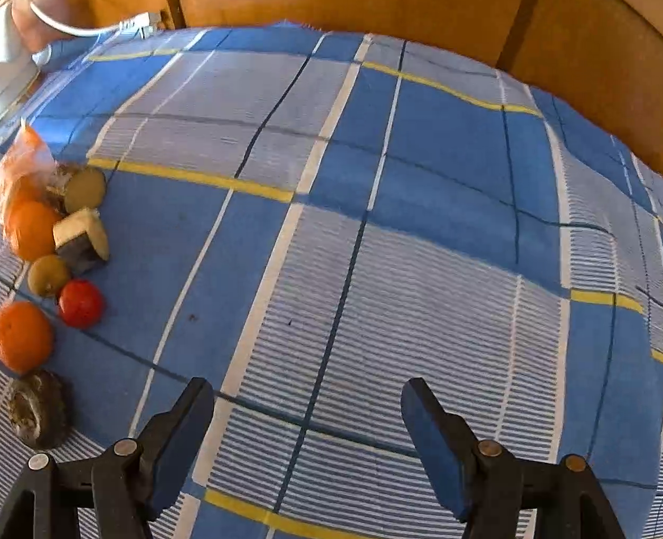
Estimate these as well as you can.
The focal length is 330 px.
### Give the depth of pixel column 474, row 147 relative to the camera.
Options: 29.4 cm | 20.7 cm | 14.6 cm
20.7 cm

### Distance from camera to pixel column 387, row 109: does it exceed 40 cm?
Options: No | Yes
No

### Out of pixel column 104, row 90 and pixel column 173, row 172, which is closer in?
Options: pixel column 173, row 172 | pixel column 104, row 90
pixel column 173, row 172

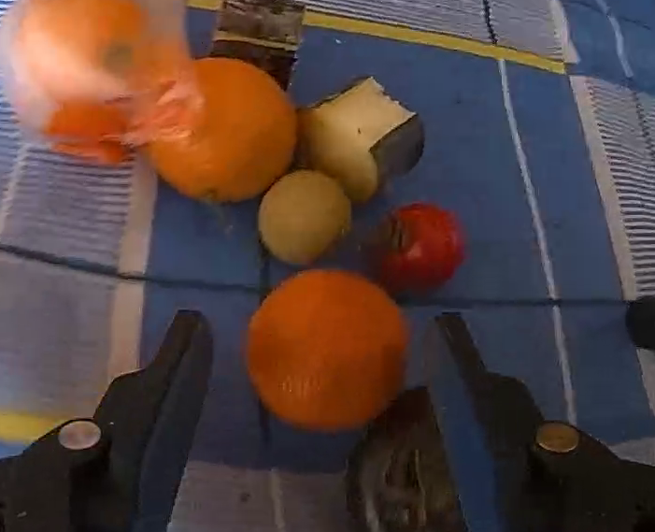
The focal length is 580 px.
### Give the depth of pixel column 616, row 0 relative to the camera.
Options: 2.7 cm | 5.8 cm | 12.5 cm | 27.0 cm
27.0 cm

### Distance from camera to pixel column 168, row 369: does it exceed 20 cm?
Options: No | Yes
No

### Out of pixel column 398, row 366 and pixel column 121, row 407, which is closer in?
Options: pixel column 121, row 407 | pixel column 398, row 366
pixel column 121, row 407

